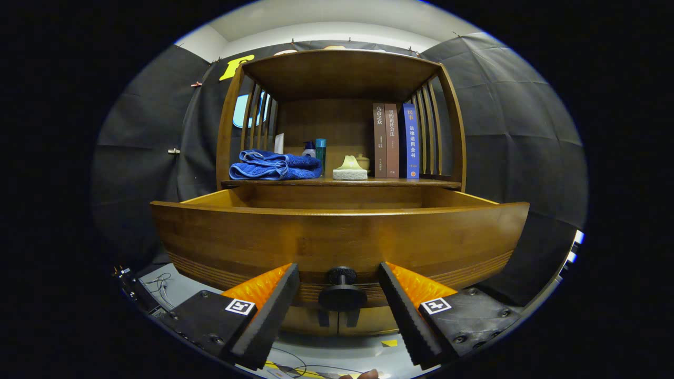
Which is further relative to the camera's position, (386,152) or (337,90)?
(337,90)

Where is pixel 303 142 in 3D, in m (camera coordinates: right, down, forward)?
(-0.147, -0.239, 0.629)

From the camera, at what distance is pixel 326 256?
13.7cm

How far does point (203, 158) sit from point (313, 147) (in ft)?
2.948

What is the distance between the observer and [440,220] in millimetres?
135

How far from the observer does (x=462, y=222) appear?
0.136 meters

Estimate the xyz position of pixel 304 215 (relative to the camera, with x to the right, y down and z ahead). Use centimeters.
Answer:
(-2.8, 1.7, 13.1)

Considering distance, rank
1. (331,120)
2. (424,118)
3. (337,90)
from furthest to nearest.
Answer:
1. (331,120)
2. (337,90)
3. (424,118)

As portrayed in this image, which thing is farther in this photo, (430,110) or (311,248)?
(430,110)

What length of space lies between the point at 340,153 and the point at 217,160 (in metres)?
0.443

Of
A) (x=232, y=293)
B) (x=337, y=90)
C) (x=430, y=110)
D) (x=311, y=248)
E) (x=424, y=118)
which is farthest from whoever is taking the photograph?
(x=337, y=90)

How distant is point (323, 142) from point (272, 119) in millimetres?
260

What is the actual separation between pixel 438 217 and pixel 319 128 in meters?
0.610

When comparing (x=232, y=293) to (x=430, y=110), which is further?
(x=430, y=110)

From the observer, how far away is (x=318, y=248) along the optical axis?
13.6 cm

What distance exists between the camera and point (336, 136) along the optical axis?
2.054ft

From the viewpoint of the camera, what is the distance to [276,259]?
13.7cm

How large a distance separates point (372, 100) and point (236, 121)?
837 mm

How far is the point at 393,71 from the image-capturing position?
0.358m

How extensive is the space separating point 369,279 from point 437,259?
0.234 feet

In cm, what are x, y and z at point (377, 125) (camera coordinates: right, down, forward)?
(11.0, -24.2, 46.4)

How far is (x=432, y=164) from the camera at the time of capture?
0.442m

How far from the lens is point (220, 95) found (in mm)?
804
